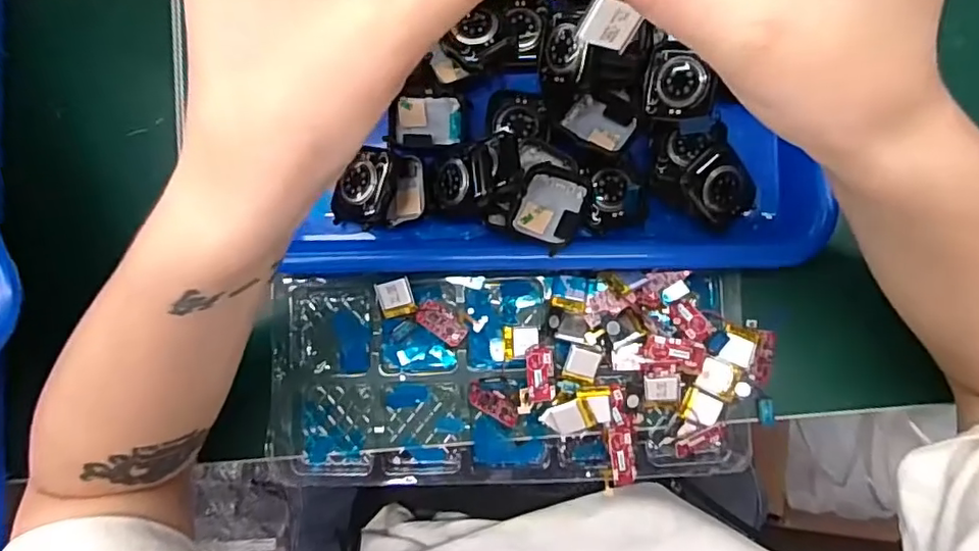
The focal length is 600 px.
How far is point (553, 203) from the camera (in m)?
0.30
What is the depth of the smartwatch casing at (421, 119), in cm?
33.2
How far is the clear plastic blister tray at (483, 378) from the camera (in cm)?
33.1
